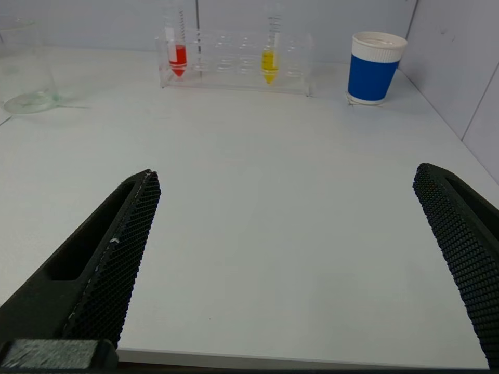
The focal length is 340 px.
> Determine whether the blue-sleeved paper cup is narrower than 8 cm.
Yes.
